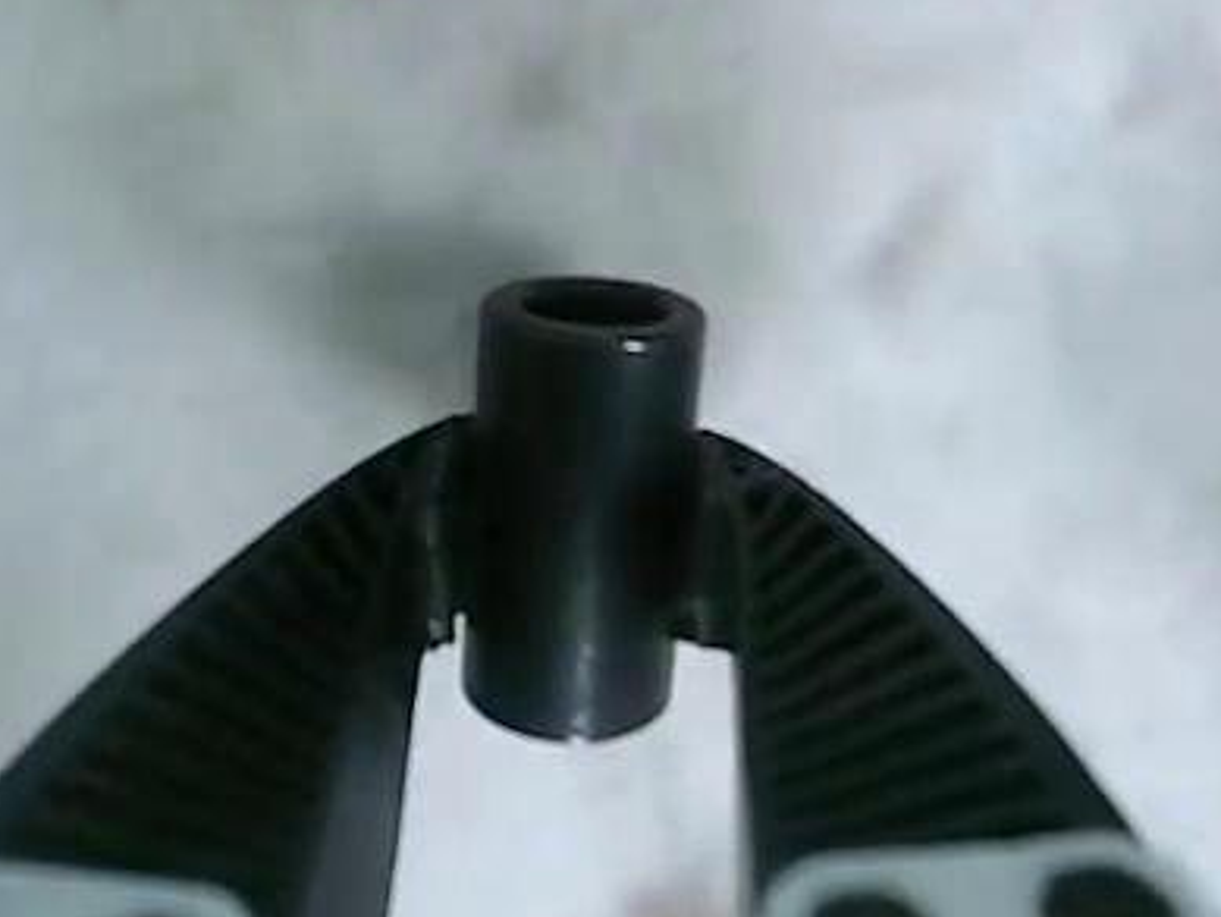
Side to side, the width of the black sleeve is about 2.0 cm.
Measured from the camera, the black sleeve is 11.5 cm away.
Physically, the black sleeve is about 4.1 cm in length.
